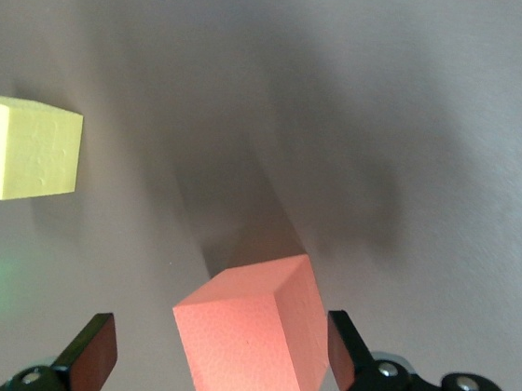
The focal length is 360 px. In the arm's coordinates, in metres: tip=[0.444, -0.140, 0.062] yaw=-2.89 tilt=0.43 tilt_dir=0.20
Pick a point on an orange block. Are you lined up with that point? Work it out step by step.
Orange block: at (255, 343)
Spot straight below the gripper: (231, 309)
Error right in the image ≈ 0.012 m
Error up in the image ≈ -0.014 m
Image right, in the arm's axes = (cos(yaw), sin(yaw)) = (cos(-2.89), sin(-2.89)) = (-0.969, -0.249)
Image up, in the arm's axes = (-sin(yaw), cos(yaw)) = (0.249, -0.969)
Move = error right × image right + error up × image up = 0.012 × (-0.969, -0.249) + (-0.014) × (0.249, -0.969) = (-0.015, 0.011) m
Target = tip + move = (0.444, -0.140) + (-0.015, 0.011) = (0.429, -0.129) m
Distance to move = √((-0.015)² + 0.011²) = 0.019 m
Lined up (within 0.02 m)? 0.019 < 0.02, so yes
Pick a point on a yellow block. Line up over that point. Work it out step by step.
Yellow block: at (17, 144)
Spot straight below the gripper: (231, 309)
Error right in the image ≈ -0.167 m
Error up in the image ≈ 0.083 m
Image right, in the arm's axes = (cos(yaw), sin(yaw)) = (cos(-2.89), sin(-2.89)) = (-0.969, -0.249)
Image up, in the arm's axes = (-sin(yaw), cos(yaw)) = (0.249, -0.969)
Move = error right × image right + error up × image up = -0.167 × (-0.969, -0.249) + 0.083 × (0.249, -0.969) = (0.182, -0.039) m
Target = tip + move = (0.444, -0.140) + (0.182, -0.039) = (0.626, -0.179) m
Distance to move = √(0.182² + (-0.039)²) = 0.186 m
Lined up to begin with (within 0.02 m)? 0.186 ≥ 0.02, so no
